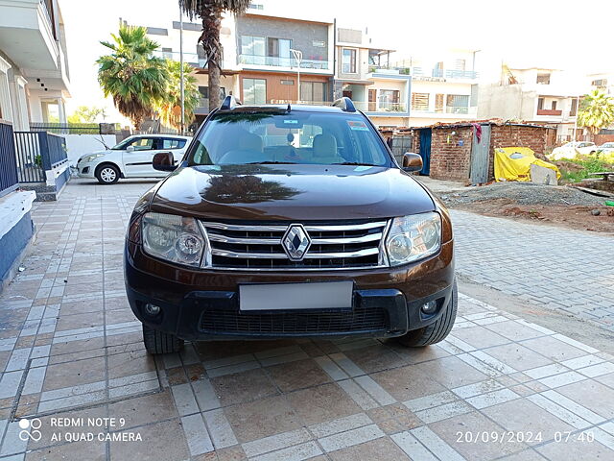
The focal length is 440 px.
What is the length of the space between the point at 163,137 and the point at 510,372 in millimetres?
14014

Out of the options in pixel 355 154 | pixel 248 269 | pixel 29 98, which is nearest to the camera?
pixel 248 269

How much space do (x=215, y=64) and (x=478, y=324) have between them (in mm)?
12835

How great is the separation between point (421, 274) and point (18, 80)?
58.3ft

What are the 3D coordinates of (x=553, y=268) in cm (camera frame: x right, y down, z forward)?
(302, 47, 545)

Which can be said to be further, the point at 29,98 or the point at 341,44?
the point at 341,44

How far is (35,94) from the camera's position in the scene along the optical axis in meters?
23.1

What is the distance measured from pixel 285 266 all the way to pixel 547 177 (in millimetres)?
15281

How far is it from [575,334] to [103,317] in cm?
375

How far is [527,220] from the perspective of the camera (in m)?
9.44

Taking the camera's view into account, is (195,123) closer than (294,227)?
No

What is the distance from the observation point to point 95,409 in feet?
7.75

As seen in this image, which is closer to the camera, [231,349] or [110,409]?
[110,409]

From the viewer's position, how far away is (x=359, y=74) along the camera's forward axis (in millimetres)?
37750

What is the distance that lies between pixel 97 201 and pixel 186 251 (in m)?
9.13

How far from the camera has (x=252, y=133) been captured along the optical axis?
11.7 feet

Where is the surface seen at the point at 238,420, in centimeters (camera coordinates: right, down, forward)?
(-35, 98, 228)

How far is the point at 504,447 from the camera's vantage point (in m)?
2.11

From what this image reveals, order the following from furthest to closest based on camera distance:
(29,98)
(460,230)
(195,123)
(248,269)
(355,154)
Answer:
1. (195,123)
2. (29,98)
3. (460,230)
4. (355,154)
5. (248,269)

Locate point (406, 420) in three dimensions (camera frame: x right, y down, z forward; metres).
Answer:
(0.52, 0.99, 2.31)

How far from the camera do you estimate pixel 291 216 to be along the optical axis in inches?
85.4

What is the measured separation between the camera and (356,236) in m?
2.22

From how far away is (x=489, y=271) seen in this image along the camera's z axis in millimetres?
5312
